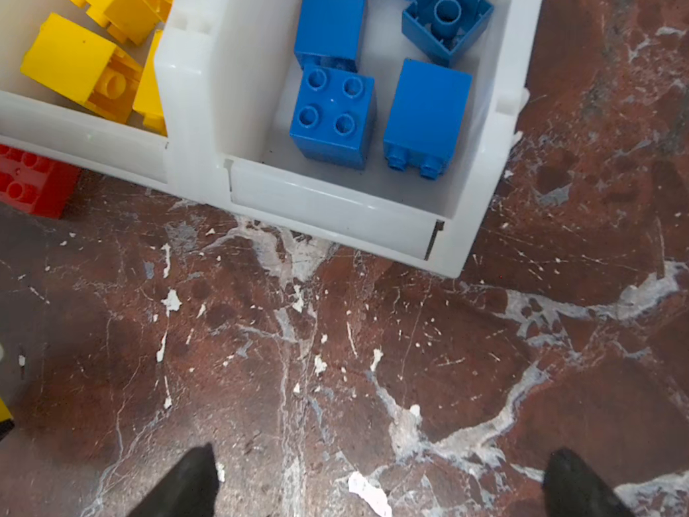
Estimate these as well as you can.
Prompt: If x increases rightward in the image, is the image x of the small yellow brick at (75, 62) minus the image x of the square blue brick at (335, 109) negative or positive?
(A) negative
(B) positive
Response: A

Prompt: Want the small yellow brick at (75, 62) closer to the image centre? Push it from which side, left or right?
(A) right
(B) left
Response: B

